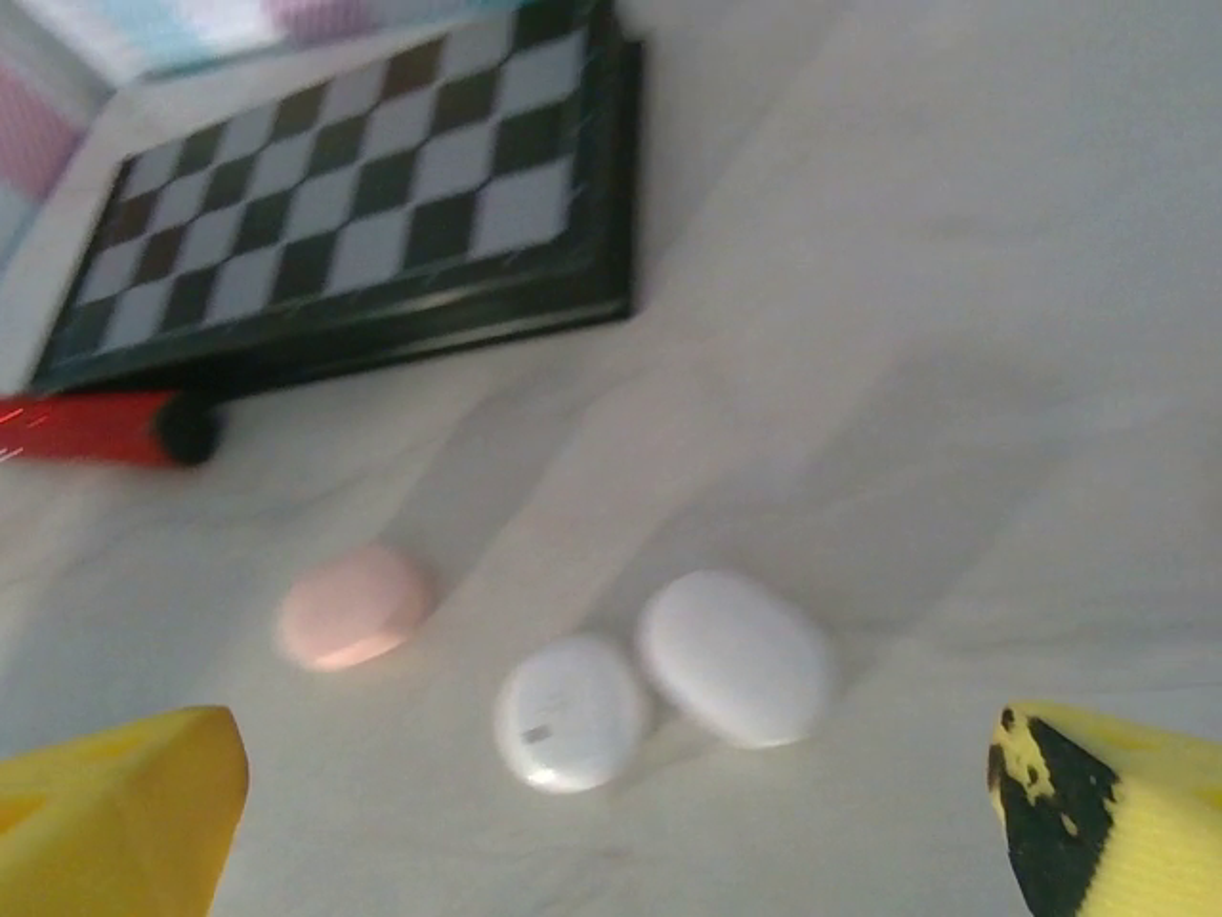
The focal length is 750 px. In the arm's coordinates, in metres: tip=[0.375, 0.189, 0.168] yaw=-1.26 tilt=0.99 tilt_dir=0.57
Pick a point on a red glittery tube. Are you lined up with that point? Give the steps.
Red glittery tube: pixel (128, 428)
Going straight down, the gripper lands at: (805, 806)
Offset right in the image: about -0.304 m
Offset up in the image: about 0.175 m
Image right, in the arm's axes = (cos(yaw), sin(yaw)) = (cos(-1.26), sin(-1.26)) = (0.306, -0.952)
Image up, in the arm's axes = (-sin(yaw), cos(yaw)) = (0.952, 0.306)
Move = offset right * image right + offset up * image up = -0.304 * (0.306, -0.952) + 0.175 * (0.952, 0.306) = (0.074, 0.343) m
Target = tip + move = (0.375, 0.189) + (0.074, 0.343) = (0.449, 0.532) m
Length of the move = sqrt(0.074^2 + 0.343^2) = 0.351 m
Lined up (within 0.02 m)? 0.351 >= 0.02, so no
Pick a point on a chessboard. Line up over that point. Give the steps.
Chessboard: pixel (430, 201)
Going straight down, the gripper lands at: (805, 806)
Offset right in the image: about -0.130 m
Offset up in the image: about 0.253 m
Image right, in the arm's axes = (cos(yaw), sin(yaw)) = (cos(-1.26), sin(-1.26)) = (0.306, -0.952)
Image up, in the arm's axes = (-sin(yaw), cos(yaw)) = (0.952, 0.306)
Move = offset right * image right + offset up * image up = -0.130 * (0.306, -0.952) + 0.253 * (0.952, 0.306) = (0.201, 0.201) m
Target = tip + move = (0.375, 0.189) + (0.201, 0.201) = (0.576, 0.390) m
Length of the move = sqrt(0.201^2 + 0.201^2) = 0.284 m
Lined up before the move (within 0.02 m)? 0.284 >= 0.02, so no
